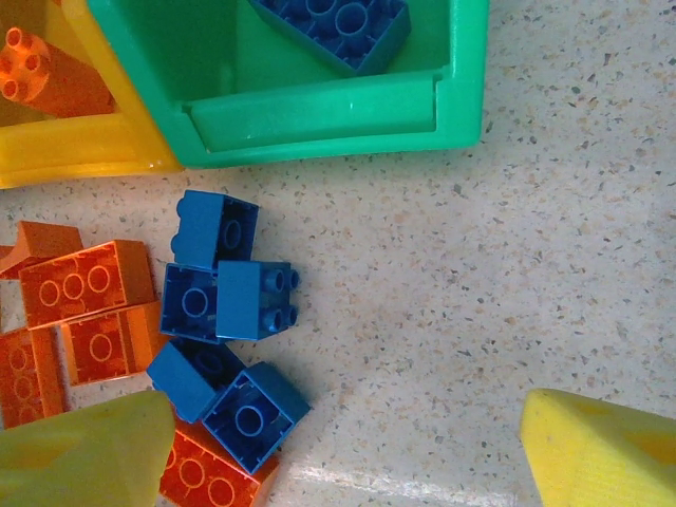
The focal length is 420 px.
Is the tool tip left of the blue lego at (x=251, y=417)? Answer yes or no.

No

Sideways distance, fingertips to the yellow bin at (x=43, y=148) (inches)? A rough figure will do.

About 5 inches to the left.

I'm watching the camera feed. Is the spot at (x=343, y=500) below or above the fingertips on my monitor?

The spot at (x=343, y=500) appears below the fingertips in the picture.

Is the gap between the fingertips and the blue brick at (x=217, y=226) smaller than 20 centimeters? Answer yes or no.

Yes

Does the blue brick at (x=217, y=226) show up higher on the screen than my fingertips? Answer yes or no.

Yes.

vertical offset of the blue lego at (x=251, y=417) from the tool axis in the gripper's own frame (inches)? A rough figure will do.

Move 3 inches down.

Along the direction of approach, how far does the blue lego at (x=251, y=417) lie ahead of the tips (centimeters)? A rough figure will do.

Approx. 6 centimeters.

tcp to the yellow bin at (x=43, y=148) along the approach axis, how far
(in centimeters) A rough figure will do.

12 centimeters more.

